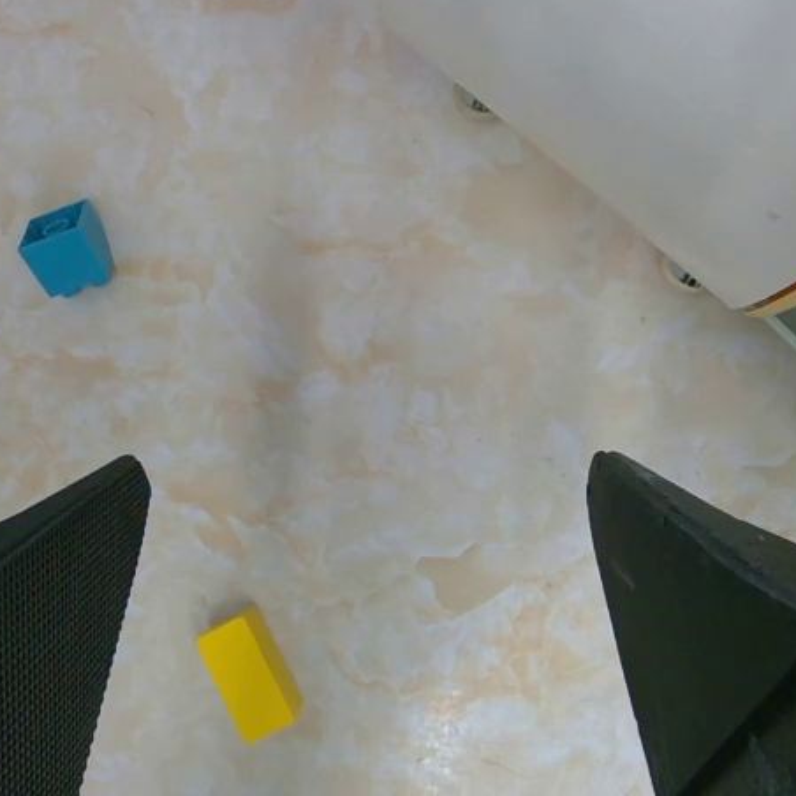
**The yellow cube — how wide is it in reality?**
About 2.9 cm.

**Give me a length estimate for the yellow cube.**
About 5.0 cm.

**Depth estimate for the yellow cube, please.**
About 32.7 cm.

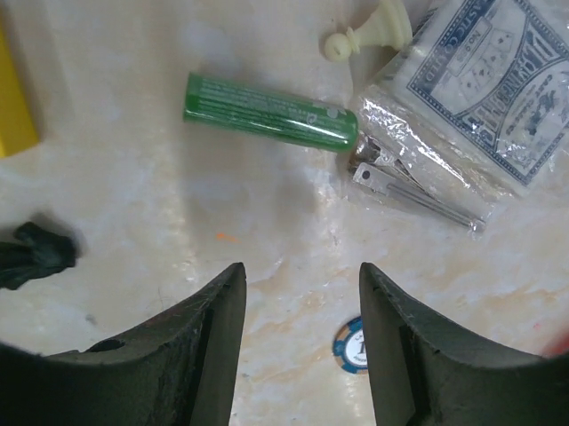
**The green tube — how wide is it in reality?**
About 1.6 cm.

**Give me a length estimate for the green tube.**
About 6.8 cm.

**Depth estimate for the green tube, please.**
About 15.2 cm.

